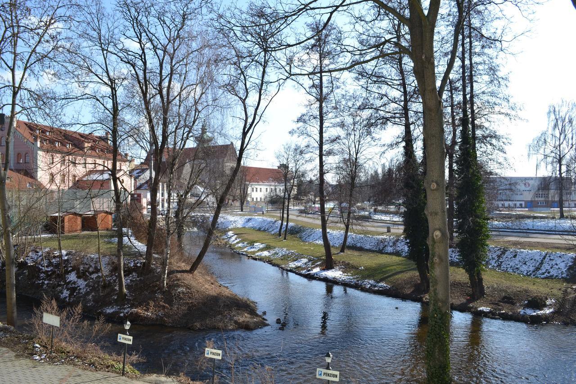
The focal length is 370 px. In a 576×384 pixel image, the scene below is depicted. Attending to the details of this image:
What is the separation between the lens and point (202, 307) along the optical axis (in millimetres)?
15234

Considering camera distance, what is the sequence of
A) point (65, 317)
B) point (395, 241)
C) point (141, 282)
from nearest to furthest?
point (65, 317) → point (141, 282) → point (395, 241)

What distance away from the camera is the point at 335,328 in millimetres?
14258

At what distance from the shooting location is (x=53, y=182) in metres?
17.0

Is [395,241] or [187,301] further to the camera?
[395,241]

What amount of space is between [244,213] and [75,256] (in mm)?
42047

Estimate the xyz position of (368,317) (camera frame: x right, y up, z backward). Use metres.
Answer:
(3.36, -5.23, -15.54)

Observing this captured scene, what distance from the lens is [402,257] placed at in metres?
25.4

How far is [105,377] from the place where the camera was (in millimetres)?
7504

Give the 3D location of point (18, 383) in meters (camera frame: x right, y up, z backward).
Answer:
(-4.93, -3.51, -6.83)

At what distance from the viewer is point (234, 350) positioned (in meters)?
11.9

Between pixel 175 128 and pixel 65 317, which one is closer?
pixel 65 317

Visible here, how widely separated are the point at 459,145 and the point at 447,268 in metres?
13.8

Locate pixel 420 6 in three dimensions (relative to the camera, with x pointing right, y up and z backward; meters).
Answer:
(2.01, 2.81, -5.65)

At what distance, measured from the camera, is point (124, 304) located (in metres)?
15.7

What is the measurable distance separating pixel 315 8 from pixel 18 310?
18040 millimetres

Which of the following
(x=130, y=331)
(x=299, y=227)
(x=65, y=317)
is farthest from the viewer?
(x=299, y=227)

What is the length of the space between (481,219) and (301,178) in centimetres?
2253

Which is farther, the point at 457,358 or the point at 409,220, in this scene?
the point at 409,220

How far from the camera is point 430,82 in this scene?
6.21 m

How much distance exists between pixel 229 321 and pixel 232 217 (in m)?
39.9

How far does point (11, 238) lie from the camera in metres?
11.0

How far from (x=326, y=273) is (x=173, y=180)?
12395 millimetres
